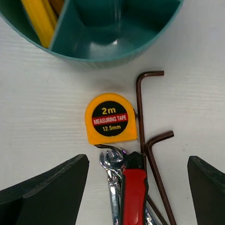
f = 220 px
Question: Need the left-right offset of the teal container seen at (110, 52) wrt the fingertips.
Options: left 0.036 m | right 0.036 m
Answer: left 0.036 m

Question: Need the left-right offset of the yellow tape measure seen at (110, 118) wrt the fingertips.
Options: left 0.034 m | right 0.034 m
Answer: left 0.034 m

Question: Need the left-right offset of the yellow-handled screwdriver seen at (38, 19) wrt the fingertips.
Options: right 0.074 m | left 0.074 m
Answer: left 0.074 m

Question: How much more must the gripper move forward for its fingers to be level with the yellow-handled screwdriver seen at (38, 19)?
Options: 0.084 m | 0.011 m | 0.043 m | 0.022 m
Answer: 0.084 m

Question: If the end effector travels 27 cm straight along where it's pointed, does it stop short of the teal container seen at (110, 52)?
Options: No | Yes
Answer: No

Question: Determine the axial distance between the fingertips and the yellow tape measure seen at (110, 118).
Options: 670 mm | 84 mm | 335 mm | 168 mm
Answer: 84 mm

